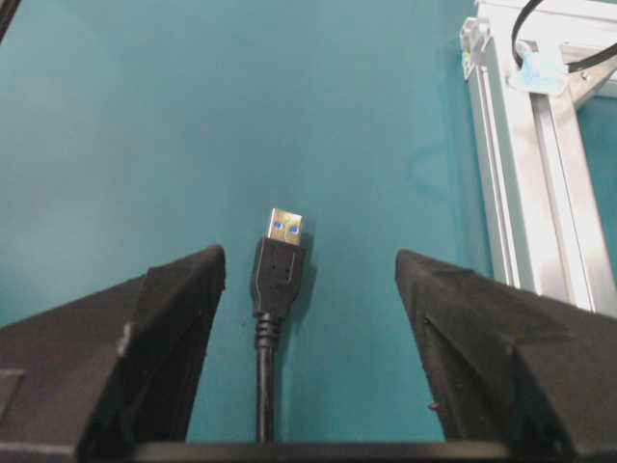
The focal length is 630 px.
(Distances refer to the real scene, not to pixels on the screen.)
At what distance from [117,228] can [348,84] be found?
4.52 inches

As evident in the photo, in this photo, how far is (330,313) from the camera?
21.6cm

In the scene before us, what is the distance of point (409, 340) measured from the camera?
21.5 centimetres

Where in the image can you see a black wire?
[267,358]

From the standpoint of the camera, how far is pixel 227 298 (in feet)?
0.698

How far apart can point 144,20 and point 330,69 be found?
0.269 feet

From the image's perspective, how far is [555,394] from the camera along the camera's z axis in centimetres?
7.2

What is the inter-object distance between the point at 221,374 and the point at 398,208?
0.093 m

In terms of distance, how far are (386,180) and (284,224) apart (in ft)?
0.164

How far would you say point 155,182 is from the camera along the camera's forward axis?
230 millimetres

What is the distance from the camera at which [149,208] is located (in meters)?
0.225

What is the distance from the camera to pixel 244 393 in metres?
0.198

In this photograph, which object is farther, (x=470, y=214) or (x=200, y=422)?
(x=470, y=214)

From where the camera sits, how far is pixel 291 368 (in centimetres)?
20.5

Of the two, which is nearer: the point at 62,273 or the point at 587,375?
the point at 587,375

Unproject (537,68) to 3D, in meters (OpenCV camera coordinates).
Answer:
(0.088, -0.065, 0.237)

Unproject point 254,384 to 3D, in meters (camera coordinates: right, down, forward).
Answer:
(-0.016, 0.046, 0.200)
